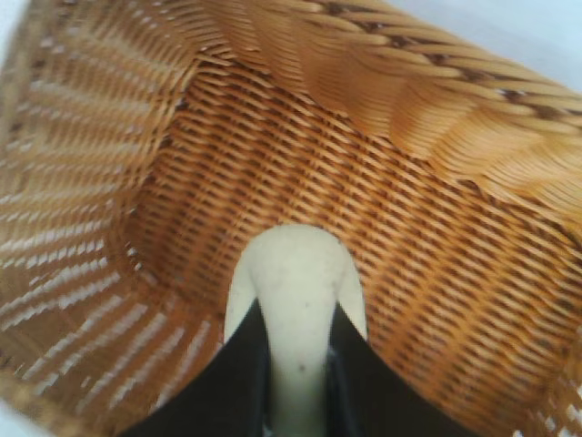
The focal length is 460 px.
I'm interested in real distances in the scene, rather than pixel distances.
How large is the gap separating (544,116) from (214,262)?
0.161 metres

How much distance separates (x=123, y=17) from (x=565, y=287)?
8.58 inches

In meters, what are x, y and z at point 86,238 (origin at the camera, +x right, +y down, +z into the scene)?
(-0.099, 0.013, 0.223)

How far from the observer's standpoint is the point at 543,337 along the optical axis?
8.41 inches

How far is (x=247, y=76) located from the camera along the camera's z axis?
0.219 metres

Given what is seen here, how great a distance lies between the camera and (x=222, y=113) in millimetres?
225

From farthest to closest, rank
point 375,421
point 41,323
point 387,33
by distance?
1. point 41,323
2. point 387,33
3. point 375,421

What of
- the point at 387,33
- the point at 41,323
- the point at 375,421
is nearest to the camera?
the point at 375,421

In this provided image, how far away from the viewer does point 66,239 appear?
0.697 ft

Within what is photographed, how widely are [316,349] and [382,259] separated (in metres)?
0.136

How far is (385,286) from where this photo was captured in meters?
0.221

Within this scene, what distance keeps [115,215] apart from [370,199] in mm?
128

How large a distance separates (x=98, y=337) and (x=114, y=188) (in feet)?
0.230

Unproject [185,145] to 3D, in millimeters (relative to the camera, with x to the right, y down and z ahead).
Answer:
(-54, -33, 230)

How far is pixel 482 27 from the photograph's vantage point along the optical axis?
0.205 meters

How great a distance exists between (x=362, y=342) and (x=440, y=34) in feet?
0.329

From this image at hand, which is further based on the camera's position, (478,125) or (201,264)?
(201,264)

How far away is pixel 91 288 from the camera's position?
0.220m

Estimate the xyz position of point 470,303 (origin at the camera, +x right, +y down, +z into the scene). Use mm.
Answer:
(83, 44, 217)

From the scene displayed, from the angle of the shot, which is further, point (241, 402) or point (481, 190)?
point (481, 190)

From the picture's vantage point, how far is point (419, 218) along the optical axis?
0.216m

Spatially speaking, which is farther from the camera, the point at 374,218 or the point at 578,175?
the point at 374,218

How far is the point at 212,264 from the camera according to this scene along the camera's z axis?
23.5cm
